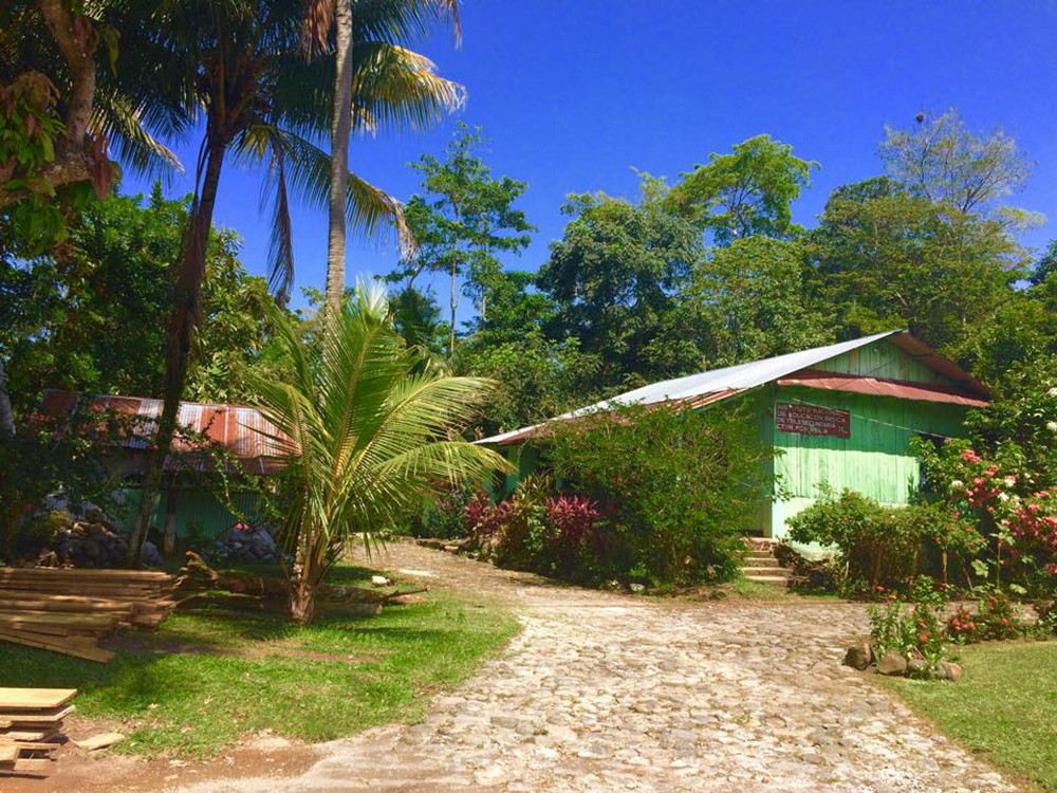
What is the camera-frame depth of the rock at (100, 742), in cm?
470.7
